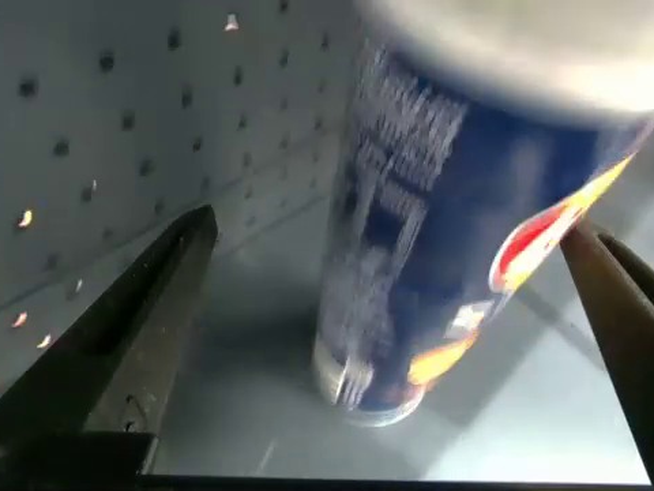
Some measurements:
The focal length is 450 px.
depth at the point at 151,86 ... 16 centimeters
depth at the point at 417,214 ... 10 centimeters
depth at the point at 372,381 ... 16 centimeters
depth at the point at 518,443 ... 22 centimeters
depth at the point at 14,281 ... 17 centimeters
depth at the point at 398,153 ... 9 centimeters
